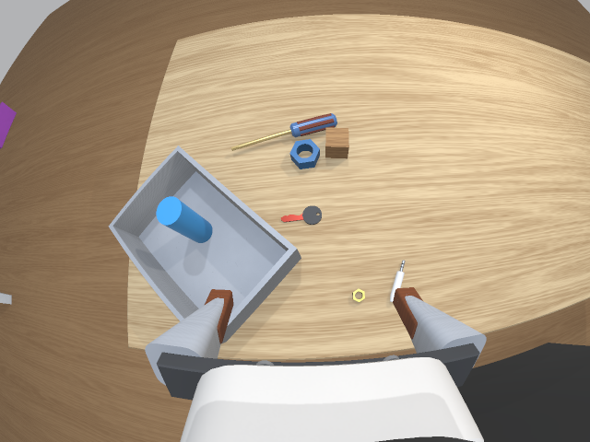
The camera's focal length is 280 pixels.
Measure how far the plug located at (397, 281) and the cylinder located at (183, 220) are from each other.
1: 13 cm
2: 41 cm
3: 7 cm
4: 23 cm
4
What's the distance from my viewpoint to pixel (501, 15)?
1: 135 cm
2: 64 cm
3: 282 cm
1
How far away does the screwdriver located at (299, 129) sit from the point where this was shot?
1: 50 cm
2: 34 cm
2
